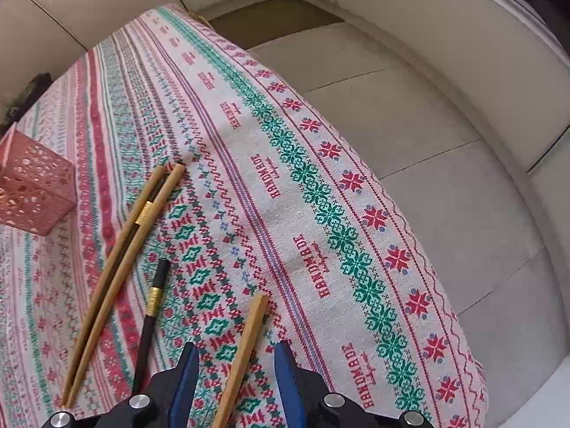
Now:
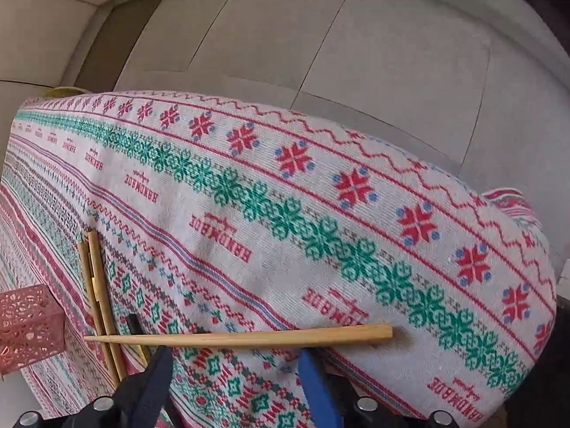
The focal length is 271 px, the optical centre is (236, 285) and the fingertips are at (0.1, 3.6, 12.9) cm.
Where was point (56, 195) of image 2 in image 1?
[155, 105]
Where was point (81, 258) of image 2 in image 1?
[150, 177]
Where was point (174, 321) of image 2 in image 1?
[215, 295]
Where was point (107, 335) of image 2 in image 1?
[123, 259]
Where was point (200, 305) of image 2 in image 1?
[255, 300]
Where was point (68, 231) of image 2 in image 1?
[147, 144]
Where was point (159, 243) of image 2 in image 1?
[250, 228]
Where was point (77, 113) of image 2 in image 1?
[234, 63]
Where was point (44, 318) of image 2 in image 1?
[55, 195]
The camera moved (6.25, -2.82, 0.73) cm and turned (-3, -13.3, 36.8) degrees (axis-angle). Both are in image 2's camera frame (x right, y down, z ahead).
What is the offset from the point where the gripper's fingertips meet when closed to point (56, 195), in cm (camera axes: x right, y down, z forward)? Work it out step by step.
In image 1: (155, 105)
Lens distortion: too large to triangulate
Estimated depth ≈ 22.3 cm
Right of the camera ≈ -18.6 cm
Down from the camera ≈ -9.3 cm
Offset = (right, down, depth) - fingertips = (-18.6, -9.3, 22.3) - (0.1, 3.6, 12.9) = (-18.7, -12.9, 9.4) cm
Would closing now pinch that exact spot? no
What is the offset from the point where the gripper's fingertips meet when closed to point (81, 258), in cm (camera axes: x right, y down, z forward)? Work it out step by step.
In image 1: (150, 177)
Lens distortion: too large to triangulate
Estimated depth ≈ 19.0 cm
Right of the camera ≈ -12.3 cm
Down from the camera ≈ -2.2 cm
Offset = (right, down, depth) - fingertips = (-12.3, -2.2, 19.0) - (0.1, 3.6, 12.9) = (-12.4, -5.8, 6.1) cm
Would closing now pinch that exact spot? no
